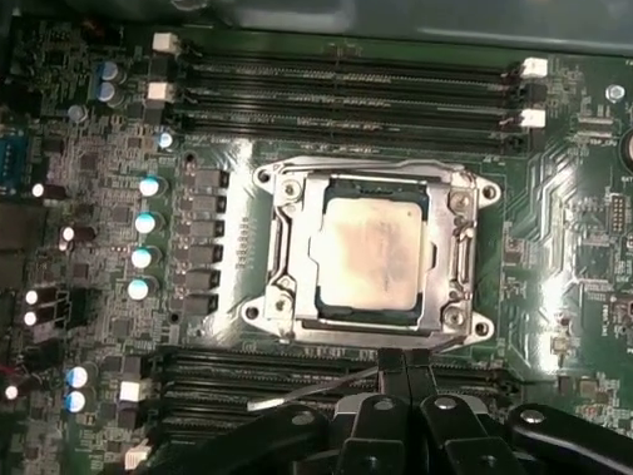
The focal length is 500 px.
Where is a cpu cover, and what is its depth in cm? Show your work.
Location: (460, 251)
Edges: (359, 343), (368, 159)
Span in pixels = √((368 − 359)² + (343 − 159)²) = 184 px
Physical span ≈ 7.5 cm
Depth = focal length × physical span ÷ span in pixels = 500 × 7.5 ÷ 184 = 20.4 cm
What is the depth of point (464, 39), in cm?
21.0
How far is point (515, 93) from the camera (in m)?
0.199
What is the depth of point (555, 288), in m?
0.204
